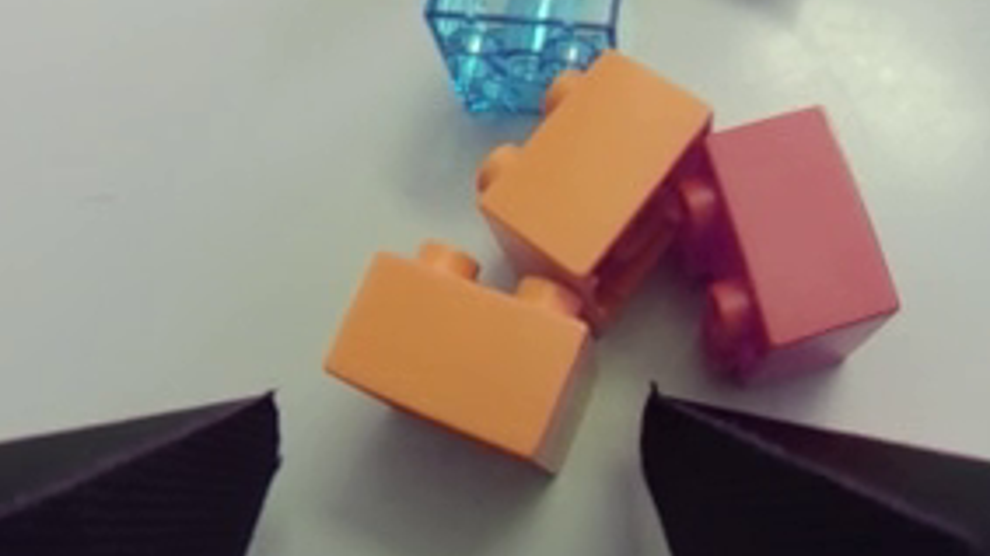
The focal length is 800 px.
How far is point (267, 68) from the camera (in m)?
0.168
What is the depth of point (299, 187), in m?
0.154
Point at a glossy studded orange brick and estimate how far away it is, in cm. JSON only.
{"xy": [463, 351], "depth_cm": 10.2}
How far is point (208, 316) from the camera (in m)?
0.148
